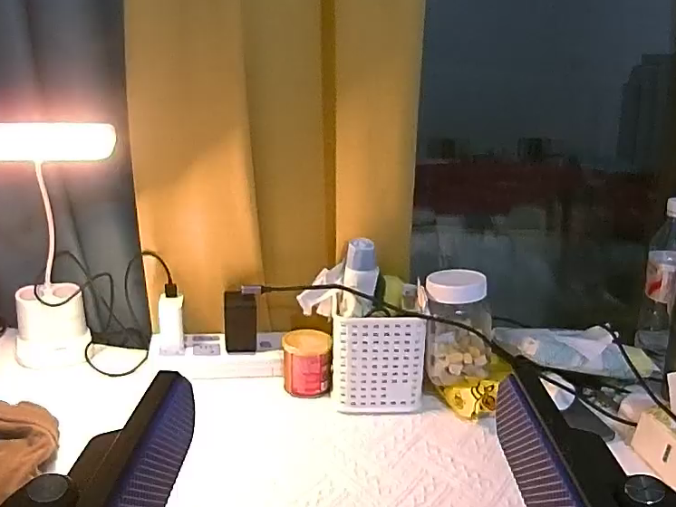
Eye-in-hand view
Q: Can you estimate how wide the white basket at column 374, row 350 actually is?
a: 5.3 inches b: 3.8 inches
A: b
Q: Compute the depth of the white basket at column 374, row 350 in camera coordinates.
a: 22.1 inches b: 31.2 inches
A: a
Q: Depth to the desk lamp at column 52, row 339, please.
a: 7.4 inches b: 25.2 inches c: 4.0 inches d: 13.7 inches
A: b
